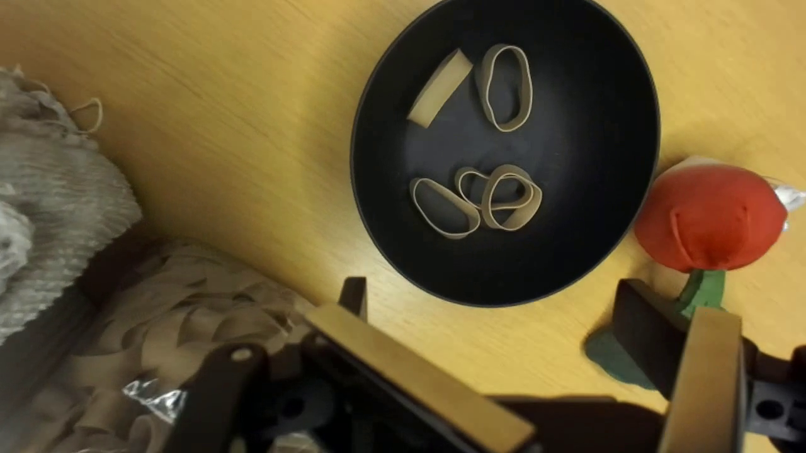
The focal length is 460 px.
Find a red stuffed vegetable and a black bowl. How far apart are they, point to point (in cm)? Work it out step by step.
Red stuffed vegetable: at (711, 216), depth ≈ 28.6 cm
Black bowl: at (586, 156), depth ≈ 30.6 cm
Offset in the image plane ≈ 8.0 cm
Depth offset = 30.6 - 28.6 = 2.0 cm
Straight-line distance = √(offset in the image plane² + depth offset²) = √(8.0² + 2.0²) = 8.2 cm
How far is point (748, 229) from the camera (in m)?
0.281
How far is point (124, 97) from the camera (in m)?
0.268
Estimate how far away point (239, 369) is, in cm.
9.8
